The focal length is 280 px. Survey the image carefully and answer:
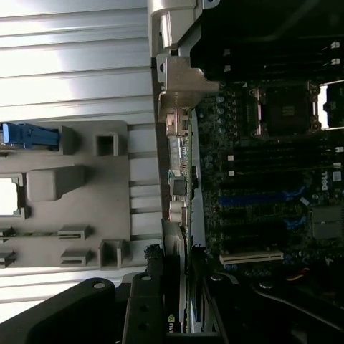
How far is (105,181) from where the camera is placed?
0.396m

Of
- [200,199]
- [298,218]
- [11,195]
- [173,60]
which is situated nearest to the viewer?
[173,60]

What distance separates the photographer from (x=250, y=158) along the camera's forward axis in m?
0.390

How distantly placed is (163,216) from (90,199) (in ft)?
0.350

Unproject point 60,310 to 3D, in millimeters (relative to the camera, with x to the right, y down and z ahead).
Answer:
(-34, 42, 82)

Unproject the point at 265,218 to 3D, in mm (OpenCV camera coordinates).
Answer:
(131, 66, 399)

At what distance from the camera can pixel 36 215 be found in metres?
0.393

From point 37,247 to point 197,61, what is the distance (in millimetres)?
342

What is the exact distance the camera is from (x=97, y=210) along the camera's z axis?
1.306 feet

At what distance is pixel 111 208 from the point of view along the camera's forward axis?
1.310 feet

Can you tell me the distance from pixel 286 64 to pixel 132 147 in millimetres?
237

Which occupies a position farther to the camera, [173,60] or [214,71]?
[214,71]

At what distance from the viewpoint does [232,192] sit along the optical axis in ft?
1.286

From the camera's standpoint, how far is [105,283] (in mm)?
100

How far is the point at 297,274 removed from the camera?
37.6cm

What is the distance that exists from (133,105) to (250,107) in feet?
0.528

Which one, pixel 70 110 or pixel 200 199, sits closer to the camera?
pixel 200 199
